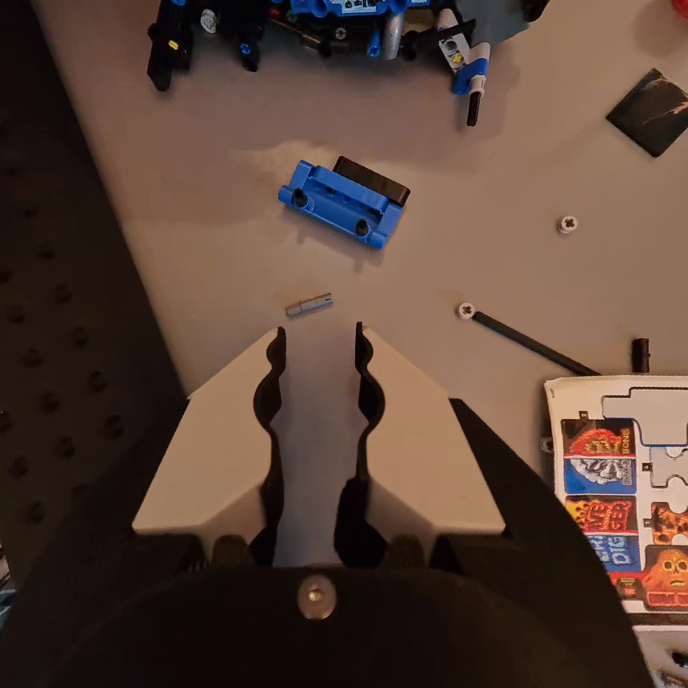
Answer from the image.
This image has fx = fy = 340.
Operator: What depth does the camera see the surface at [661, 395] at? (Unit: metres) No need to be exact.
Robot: 0.16 metres
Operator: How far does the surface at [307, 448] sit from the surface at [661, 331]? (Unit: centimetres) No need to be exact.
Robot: 18 centimetres
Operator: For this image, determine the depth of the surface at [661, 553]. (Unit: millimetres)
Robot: 152 millimetres
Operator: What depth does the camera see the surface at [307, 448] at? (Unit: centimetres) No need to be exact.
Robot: 16 centimetres
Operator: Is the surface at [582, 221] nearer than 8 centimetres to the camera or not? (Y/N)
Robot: N
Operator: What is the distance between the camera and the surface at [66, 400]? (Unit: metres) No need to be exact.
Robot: 0.14 metres
